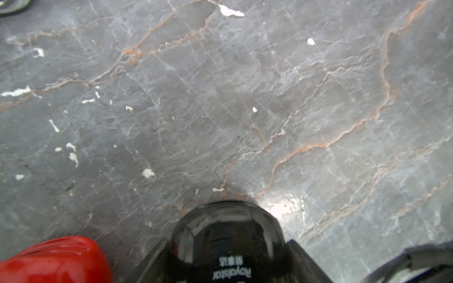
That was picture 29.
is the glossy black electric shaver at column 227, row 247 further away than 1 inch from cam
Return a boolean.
True
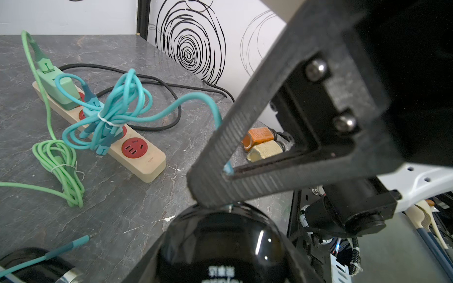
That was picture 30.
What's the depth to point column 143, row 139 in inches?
That's 10.8 inches.
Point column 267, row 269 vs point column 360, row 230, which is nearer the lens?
The closer one is point column 267, row 269.
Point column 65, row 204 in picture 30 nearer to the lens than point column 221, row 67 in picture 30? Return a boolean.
True
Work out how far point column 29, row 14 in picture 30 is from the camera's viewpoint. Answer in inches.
The depth is 15.3 inches.
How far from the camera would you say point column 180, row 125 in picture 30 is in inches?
It's about 15.3 inches away.
